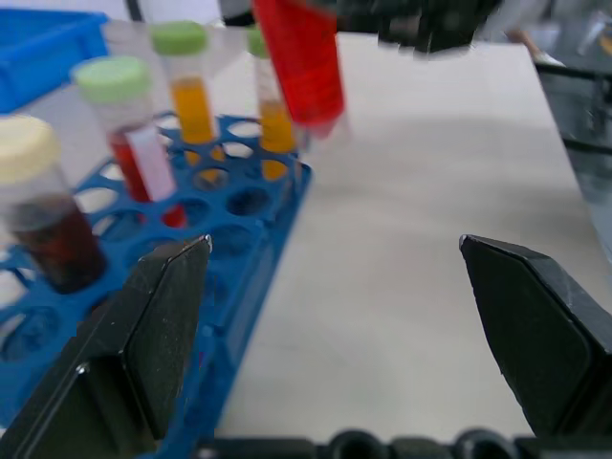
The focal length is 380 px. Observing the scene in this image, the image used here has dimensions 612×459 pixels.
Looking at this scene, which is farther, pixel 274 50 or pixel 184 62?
pixel 184 62

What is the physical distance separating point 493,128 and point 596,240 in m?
0.167

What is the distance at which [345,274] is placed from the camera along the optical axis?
0.241 m

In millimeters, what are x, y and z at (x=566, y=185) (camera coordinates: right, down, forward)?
(219, -38, 313)

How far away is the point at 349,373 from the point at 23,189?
162mm

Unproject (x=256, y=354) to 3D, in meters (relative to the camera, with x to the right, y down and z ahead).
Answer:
(-0.026, 0.066, 0.201)

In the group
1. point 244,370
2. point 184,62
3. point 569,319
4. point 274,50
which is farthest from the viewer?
point 184,62

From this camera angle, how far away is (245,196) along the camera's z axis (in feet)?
0.776

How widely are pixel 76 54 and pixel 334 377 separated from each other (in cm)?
51.5

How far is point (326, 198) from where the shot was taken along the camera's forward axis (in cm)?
30.1

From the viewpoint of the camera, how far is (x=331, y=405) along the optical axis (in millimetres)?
179

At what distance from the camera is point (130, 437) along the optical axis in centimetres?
6.4

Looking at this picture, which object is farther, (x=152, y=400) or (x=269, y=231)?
(x=269, y=231)

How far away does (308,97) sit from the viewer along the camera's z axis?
0.518 feet

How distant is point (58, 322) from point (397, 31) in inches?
7.73

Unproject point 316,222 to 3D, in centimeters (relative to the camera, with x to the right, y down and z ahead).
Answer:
(0.8, -0.6, 28.0)

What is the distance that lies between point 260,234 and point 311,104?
7.5 cm

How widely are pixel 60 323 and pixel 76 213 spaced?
49mm

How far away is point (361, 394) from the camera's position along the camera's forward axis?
0.182 m

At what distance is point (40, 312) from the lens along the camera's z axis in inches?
6.76

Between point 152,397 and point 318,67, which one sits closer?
point 152,397

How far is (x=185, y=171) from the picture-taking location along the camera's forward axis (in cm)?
25.0

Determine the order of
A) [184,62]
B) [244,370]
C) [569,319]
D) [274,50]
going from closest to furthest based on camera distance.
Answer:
[569,319]
[274,50]
[244,370]
[184,62]
